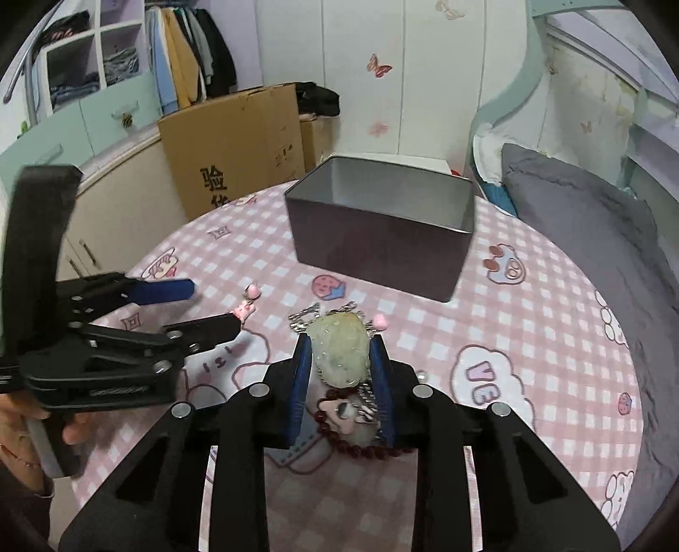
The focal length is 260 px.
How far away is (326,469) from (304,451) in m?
0.017

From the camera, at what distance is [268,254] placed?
0.246 meters

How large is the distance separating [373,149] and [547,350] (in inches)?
53.86

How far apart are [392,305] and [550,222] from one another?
30.98 inches

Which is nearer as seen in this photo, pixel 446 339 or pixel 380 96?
pixel 446 339

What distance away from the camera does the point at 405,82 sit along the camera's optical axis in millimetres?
996

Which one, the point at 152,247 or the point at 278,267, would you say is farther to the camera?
the point at 152,247

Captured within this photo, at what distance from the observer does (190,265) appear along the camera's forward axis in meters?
0.241

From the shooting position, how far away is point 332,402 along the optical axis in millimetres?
138

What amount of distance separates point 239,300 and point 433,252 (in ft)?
0.510

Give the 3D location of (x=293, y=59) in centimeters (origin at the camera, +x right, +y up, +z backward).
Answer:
(-23.5, 111.0, -98.8)

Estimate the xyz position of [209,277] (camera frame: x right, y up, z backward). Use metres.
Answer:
(-0.123, -0.001, -0.228)

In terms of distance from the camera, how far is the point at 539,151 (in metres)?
0.997

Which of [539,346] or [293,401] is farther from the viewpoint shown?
[539,346]

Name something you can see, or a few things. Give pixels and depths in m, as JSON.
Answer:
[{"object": "pink checked cartoon tablecloth", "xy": [531, 331], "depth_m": 0.167}]

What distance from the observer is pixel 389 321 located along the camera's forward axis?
0.187 m

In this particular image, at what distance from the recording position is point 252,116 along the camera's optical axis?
0.620m

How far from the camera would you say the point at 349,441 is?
127 millimetres
